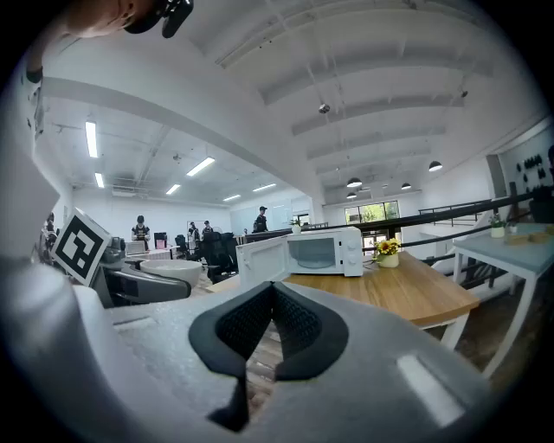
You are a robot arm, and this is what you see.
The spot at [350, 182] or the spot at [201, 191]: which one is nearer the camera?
The spot at [350, 182]

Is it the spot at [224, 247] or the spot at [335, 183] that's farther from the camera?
The spot at [335, 183]

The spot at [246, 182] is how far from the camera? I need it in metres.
Roughly 5.47 m

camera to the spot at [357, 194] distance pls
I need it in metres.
Roughly 5.47 m

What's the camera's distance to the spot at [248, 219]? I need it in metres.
Roughly 5.78 m

